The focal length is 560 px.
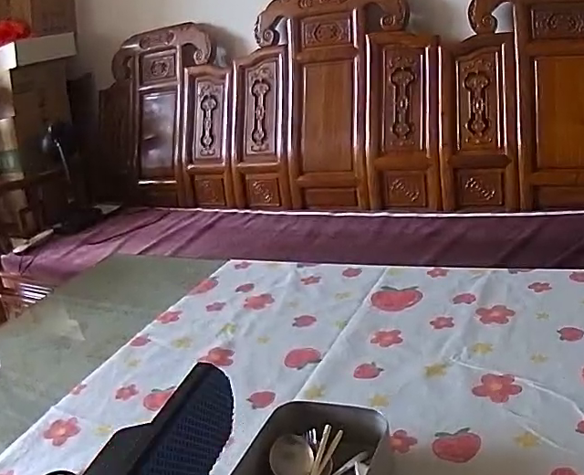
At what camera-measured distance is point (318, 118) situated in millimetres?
1700

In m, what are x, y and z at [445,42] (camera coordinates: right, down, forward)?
(0.414, -0.551, 1.475)

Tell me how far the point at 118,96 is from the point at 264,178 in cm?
78.3

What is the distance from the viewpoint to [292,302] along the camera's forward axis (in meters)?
0.90

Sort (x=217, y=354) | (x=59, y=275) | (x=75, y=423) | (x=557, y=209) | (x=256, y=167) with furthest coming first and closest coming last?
(x=256, y=167) > (x=59, y=275) > (x=557, y=209) > (x=217, y=354) > (x=75, y=423)

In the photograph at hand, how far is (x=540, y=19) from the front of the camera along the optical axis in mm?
1322

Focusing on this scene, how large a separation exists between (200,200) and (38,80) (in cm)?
85.7

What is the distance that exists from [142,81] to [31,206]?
62.5 cm

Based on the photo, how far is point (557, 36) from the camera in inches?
51.53

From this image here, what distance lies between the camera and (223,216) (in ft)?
5.87

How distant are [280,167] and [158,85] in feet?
2.07

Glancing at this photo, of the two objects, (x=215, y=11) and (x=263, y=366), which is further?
(x=215, y=11)

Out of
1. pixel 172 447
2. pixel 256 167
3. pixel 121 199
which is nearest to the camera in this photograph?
pixel 172 447

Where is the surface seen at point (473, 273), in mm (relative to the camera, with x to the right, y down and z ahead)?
(292, 60, 878)

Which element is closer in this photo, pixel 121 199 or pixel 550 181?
pixel 550 181

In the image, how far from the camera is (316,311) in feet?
2.83

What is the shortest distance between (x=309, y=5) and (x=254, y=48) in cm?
27.1

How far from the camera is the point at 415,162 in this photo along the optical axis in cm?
155.9

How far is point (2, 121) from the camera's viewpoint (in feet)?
6.53

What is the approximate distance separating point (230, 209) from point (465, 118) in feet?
2.71

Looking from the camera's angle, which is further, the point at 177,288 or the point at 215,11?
the point at 215,11

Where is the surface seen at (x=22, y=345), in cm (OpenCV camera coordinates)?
(-49.7, 18.9, 91.8)

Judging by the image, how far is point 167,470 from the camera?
0.315 ft
